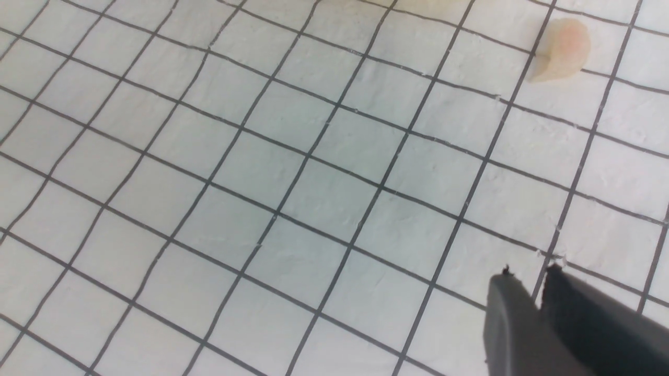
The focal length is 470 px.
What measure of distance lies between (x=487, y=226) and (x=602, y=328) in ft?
0.590

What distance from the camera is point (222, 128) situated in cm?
30.4

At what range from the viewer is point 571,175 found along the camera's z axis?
269 mm

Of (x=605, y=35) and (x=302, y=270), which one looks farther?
(x=605, y=35)

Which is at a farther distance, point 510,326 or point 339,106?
point 339,106

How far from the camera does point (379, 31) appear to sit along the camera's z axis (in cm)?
32.1

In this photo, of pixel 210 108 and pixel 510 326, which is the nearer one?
pixel 510 326

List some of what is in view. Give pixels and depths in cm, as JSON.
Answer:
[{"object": "pink dumpling", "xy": [565, 47], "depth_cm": 29.3}]

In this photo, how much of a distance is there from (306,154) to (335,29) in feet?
0.318

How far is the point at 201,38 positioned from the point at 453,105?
0.591ft

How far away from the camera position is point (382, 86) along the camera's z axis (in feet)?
0.999

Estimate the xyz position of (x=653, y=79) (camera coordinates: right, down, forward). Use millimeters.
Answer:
(187, -71, 288)

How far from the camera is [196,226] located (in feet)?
0.920

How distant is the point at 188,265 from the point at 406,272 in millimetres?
124

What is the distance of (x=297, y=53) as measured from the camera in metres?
0.320

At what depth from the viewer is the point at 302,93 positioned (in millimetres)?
308

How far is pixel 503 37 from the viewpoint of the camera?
30.9 centimetres

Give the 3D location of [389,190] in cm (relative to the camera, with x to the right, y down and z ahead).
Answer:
(2.6, -0.4, 27.7)
